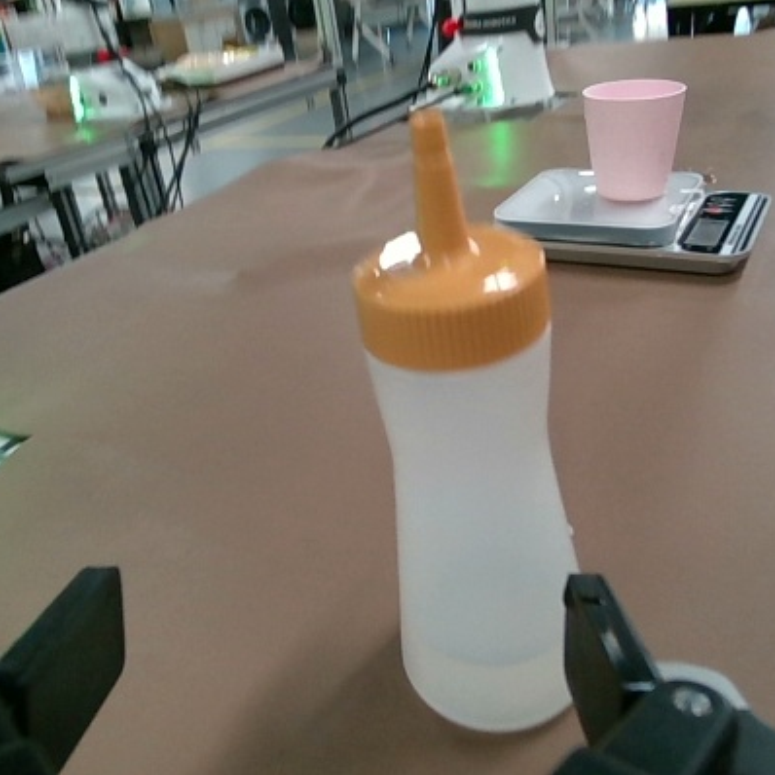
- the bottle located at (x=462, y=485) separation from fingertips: 45 mm
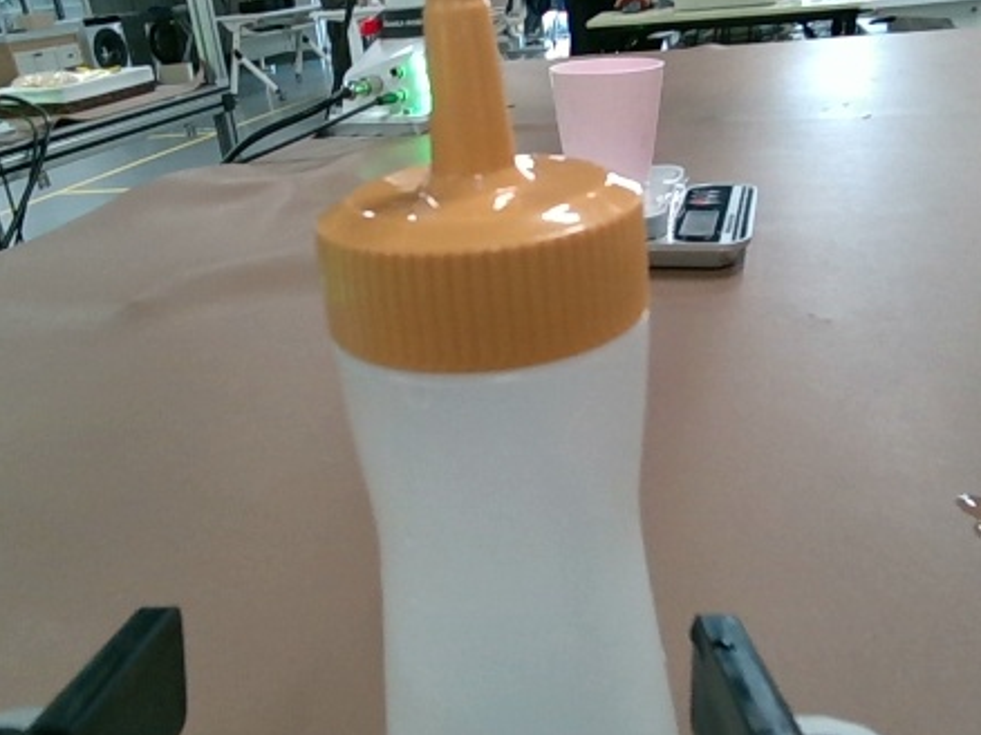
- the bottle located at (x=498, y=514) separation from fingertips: 45 mm
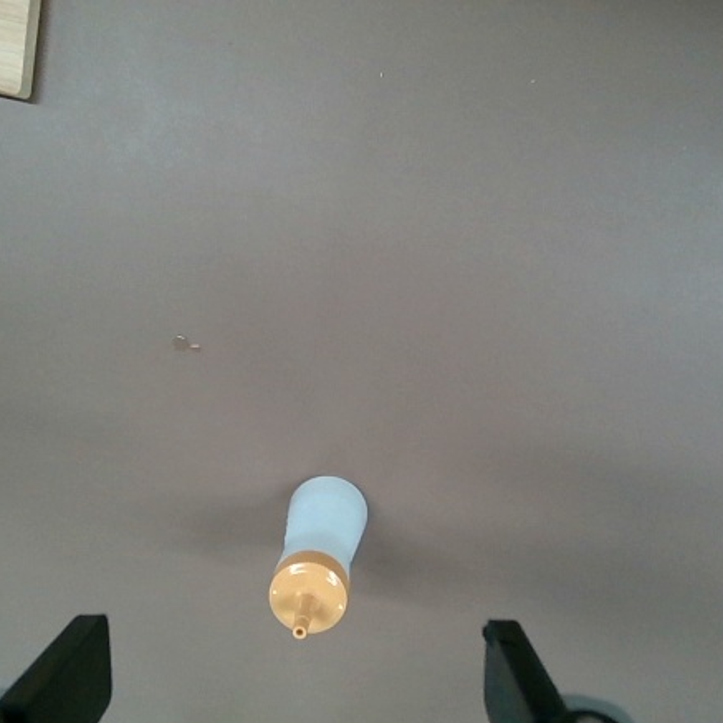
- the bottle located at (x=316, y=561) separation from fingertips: 272 mm
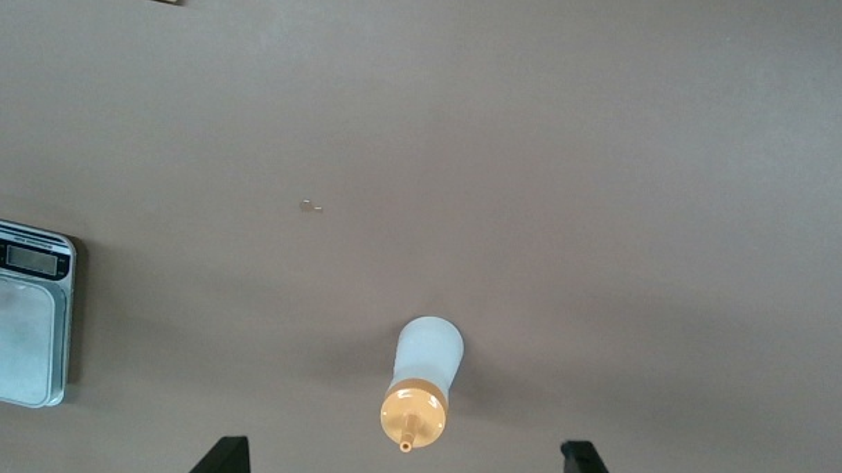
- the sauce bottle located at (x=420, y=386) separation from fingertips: 274 mm
